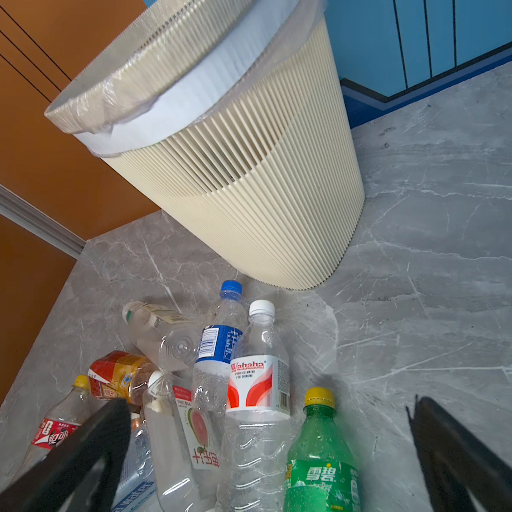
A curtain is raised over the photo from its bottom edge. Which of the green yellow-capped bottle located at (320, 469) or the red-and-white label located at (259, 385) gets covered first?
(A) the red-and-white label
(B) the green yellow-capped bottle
B
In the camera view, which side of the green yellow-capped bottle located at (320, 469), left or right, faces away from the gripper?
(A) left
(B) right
B
